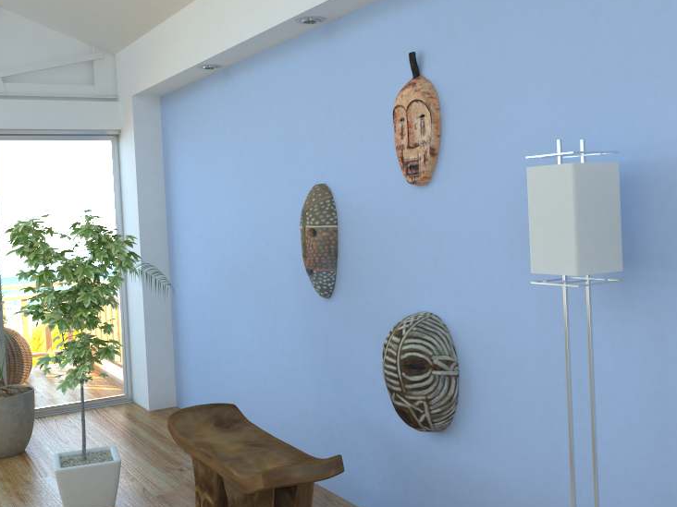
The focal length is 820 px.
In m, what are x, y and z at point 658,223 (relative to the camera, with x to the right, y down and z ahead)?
(0.87, -0.08, 2.25)

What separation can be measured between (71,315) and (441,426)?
178 cm

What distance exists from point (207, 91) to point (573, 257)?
328 cm

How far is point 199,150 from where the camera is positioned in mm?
5148

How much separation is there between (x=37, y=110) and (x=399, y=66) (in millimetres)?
3317

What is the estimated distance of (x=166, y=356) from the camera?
581cm

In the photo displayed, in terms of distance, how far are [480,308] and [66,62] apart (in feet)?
13.2

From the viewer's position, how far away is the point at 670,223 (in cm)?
221

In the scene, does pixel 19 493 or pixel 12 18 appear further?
pixel 12 18

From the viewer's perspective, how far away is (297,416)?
4.22 metres

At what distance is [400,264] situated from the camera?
3.33 meters

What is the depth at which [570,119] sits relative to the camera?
2492mm

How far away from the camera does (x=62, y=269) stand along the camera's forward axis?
12.3 ft

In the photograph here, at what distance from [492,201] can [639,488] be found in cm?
101

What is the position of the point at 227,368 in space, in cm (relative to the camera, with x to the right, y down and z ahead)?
(-68, 70, 499)

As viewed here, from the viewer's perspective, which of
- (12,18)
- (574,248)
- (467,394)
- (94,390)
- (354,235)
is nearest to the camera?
(574,248)

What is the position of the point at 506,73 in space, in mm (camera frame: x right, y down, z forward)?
(557, -599, 2715)

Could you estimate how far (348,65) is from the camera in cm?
356

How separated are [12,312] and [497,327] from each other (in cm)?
399

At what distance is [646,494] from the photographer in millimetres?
2358

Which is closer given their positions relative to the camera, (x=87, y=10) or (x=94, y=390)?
(x=87, y=10)

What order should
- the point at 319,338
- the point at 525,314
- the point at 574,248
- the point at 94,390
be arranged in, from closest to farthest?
the point at 574,248, the point at 525,314, the point at 319,338, the point at 94,390
